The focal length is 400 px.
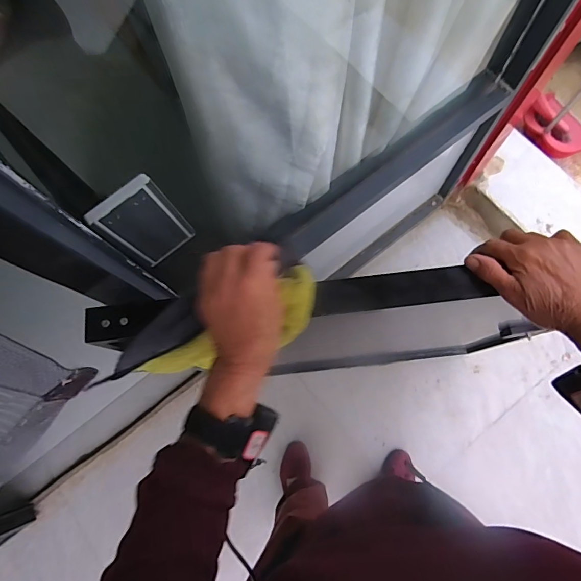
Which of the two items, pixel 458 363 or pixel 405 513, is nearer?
pixel 405 513

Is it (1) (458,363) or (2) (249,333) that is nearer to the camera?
(2) (249,333)

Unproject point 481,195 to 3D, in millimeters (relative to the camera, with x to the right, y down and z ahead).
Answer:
(649, -321, 1361)

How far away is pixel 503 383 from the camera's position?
1.256m

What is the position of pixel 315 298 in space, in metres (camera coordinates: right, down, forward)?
(0.027, 0.008, 0.421)

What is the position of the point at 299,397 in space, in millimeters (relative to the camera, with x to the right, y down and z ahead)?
(30, 335, 1257)

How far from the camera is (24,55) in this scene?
1.804 meters

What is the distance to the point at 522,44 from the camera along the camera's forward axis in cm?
81.4

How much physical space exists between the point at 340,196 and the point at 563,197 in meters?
0.954

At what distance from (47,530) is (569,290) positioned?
147.4 centimetres

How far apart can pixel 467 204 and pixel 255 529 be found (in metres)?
1.259

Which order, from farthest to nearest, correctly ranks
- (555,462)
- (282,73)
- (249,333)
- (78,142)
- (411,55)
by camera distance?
(78,142)
(555,462)
(411,55)
(282,73)
(249,333)

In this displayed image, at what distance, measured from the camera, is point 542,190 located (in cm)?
135.1

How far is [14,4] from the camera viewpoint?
1717 mm

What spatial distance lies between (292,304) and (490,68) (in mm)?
811

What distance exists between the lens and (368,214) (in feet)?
4.361

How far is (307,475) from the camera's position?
1187 millimetres

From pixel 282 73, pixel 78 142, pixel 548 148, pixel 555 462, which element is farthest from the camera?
pixel 78 142

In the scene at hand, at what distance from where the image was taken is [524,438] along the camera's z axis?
1.212m

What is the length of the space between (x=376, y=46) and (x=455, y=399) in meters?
1.053

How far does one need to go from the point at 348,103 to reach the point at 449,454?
3.459ft

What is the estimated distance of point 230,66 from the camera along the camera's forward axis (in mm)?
473
